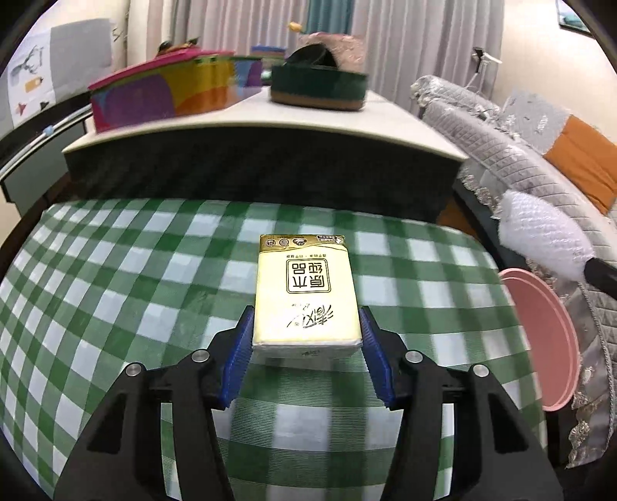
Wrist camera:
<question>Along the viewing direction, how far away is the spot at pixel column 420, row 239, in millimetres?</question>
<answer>252 millimetres.</answer>
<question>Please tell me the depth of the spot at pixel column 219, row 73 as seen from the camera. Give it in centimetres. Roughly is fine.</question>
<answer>21 centimetres.</answer>
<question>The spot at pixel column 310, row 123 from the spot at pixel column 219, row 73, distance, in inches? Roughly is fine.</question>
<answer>5 inches.</answer>
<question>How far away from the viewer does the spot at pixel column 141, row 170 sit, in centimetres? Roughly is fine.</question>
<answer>24 centimetres.</answer>
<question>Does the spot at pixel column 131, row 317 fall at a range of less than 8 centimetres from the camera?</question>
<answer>No.</answer>
